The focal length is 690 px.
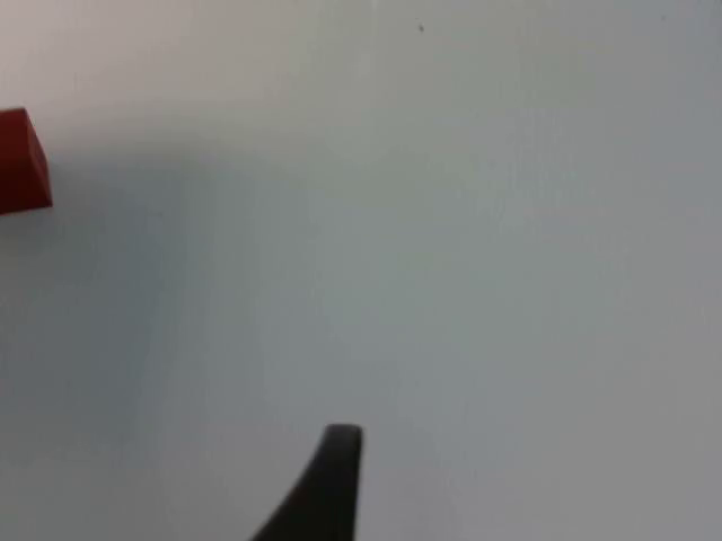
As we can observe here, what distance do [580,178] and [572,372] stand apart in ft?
0.538

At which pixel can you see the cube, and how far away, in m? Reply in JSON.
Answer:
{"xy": [23, 161], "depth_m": 0.430}

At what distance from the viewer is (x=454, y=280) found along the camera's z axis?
449 millimetres

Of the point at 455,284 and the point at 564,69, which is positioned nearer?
the point at 455,284

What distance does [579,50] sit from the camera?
1.940 feet

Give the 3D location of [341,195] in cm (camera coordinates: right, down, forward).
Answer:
(-1.3, -6.6, 48.1)

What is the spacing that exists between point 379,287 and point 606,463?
16.8 centimetres

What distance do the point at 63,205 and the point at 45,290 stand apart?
0.066 m

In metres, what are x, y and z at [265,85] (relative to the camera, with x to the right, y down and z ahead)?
(-0.073, -0.159, 0.535)

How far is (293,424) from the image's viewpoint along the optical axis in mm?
385

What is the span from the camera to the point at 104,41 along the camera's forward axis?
545mm

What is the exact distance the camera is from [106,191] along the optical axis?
0.464m

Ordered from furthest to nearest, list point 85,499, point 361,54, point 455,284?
point 361,54
point 455,284
point 85,499

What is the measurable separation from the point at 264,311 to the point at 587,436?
0.203 m

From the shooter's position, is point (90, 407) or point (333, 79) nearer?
point (90, 407)

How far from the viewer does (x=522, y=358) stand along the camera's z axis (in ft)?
1.380

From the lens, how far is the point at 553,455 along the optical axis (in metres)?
0.388

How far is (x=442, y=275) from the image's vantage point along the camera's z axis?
0.451m
